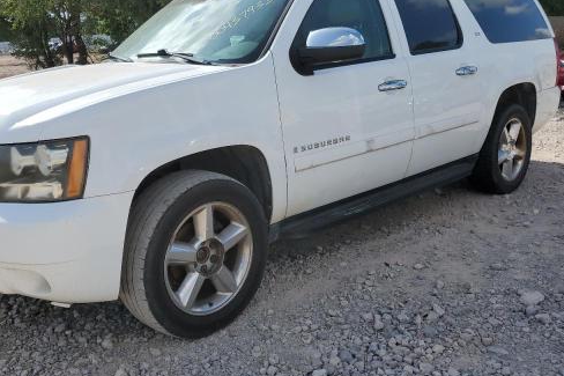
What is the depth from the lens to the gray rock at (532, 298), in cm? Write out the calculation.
Opposite edges: (519, 299), (544, 298)
Actual size across the line of sight ≈ 13.7 cm
Size in pixels = √((544 − 519)² + (299 − 298)²) = 25 px
Focal length ≈ 620 px
Depth = focal length × actual size ÷ size in pixels = 620 × 13.7 ÷ 25 = 339.8 cm
